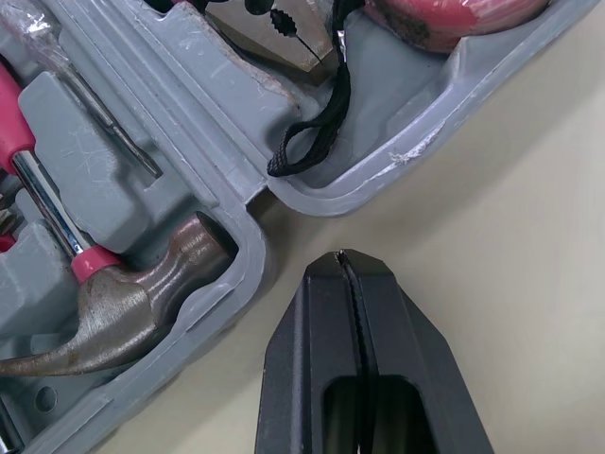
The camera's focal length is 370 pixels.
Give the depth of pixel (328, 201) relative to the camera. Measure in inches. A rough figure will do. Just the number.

4

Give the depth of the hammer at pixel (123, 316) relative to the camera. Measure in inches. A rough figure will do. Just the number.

4

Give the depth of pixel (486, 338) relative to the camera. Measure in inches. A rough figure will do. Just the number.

4

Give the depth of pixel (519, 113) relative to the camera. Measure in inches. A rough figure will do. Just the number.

4

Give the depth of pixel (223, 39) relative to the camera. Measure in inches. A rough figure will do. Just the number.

4

